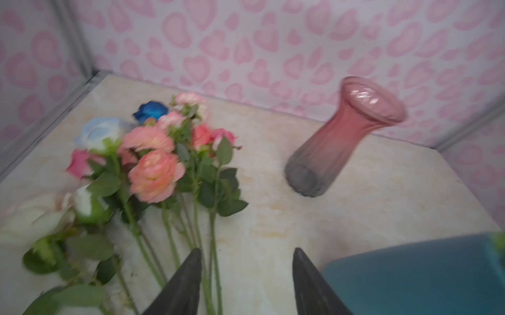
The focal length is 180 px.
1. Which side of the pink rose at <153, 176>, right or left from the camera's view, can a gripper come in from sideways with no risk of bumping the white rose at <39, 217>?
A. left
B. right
B
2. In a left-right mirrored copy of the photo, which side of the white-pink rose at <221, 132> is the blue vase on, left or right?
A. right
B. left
B
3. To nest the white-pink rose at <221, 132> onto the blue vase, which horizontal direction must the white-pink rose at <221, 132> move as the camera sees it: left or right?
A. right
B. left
A
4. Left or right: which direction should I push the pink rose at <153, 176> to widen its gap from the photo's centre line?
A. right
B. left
B
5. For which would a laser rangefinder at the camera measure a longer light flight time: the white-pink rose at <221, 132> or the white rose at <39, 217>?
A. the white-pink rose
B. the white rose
A
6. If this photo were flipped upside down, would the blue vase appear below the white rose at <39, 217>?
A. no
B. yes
A
